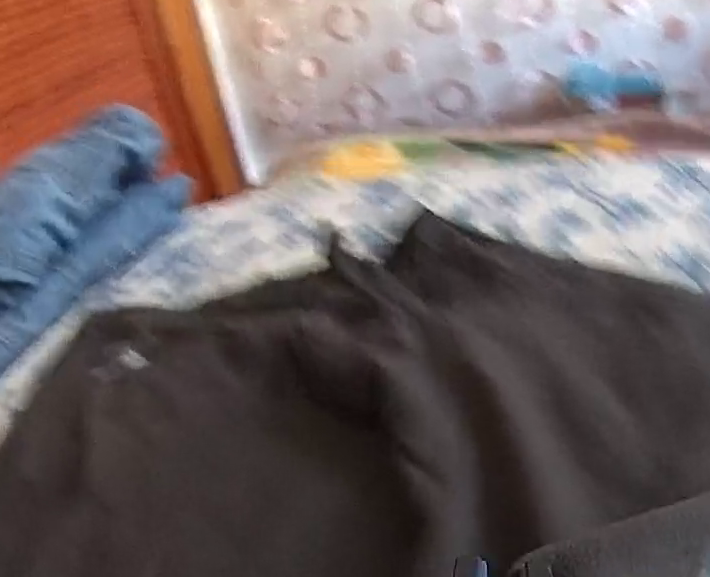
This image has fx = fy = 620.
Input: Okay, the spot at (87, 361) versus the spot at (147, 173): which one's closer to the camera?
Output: the spot at (87, 361)
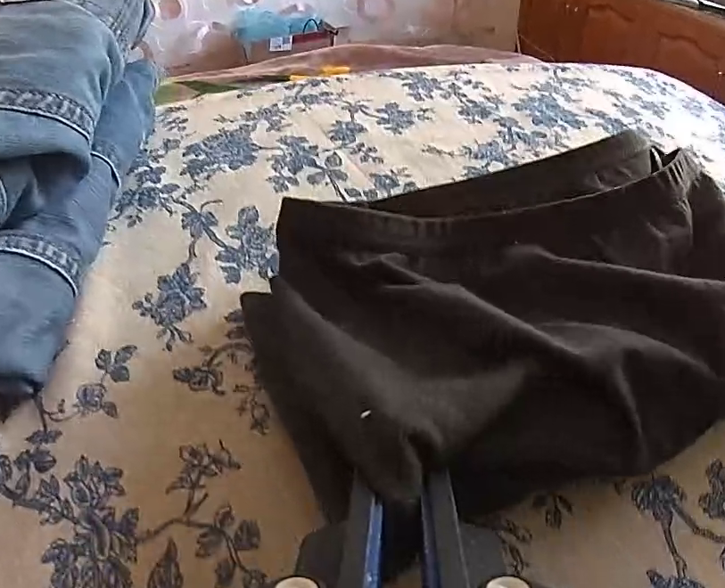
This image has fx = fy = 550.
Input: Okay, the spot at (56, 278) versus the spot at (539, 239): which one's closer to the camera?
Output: the spot at (539, 239)
